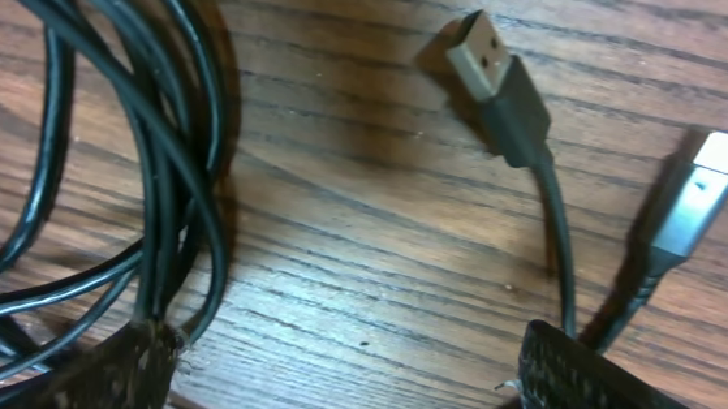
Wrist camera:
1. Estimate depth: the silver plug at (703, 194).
Somewhere near 9.4 cm.
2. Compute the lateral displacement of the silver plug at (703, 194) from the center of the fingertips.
Something like 7.9 cm right.
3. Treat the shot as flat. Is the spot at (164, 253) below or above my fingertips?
The spot at (164, 253) appears above the fingertips in the shot.
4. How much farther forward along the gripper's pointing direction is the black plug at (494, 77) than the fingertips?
The black plug at (494, 77): 1.3 cm.
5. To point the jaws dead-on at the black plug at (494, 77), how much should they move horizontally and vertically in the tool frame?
Adjust 2.8 cm right and 5.6 cm up.
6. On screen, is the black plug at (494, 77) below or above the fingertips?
In the frame, the black plug at (494, 77) is above the fingertips.
